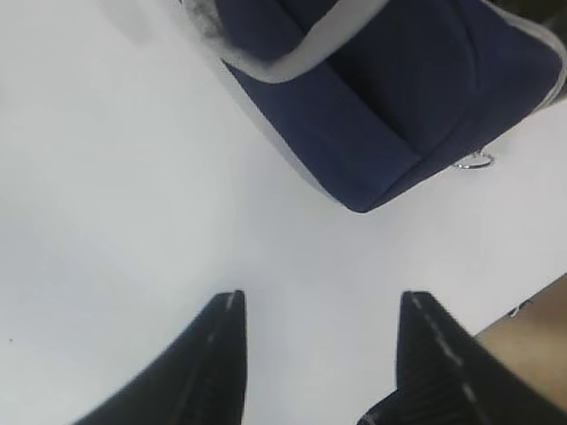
### What's the distance to the spot at pixel column 164, row 300 from the camera position in mm? No need to be exact.
359 mm

### Find the depth of the spot at pixel column 521, row 115. Report lengths in mm. No need to be exact.
249 mm

### For this image, determine the depth of the spot at pixel column 76, row 70. Report lengths in mm. No need to be exact.
373 mm

### From the camera, how far is the spot at pixel column 270, row 152 in mm? No need to be exact.
379 mm

### The spot at pixel column 24, row 193 or the spot at pixel column 449, row 20, farther from camera?
The spot at pixel column 24, row 193

### What distance is the spot at pixel column 242, row 195 from the camera at in mm? No need to be exact.
372 mm

